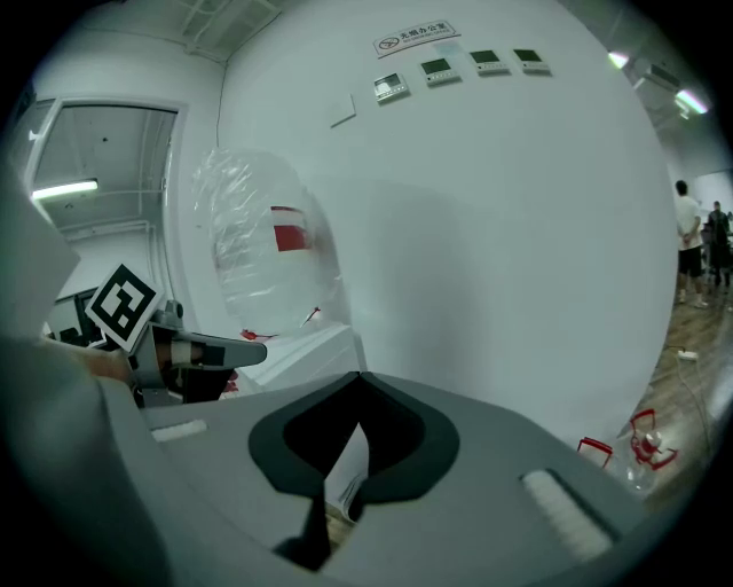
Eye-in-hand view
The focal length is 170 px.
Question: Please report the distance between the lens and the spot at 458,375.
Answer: Depth: 38.6 cm.

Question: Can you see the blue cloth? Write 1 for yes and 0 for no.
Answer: 0

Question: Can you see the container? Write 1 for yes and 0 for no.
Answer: 1

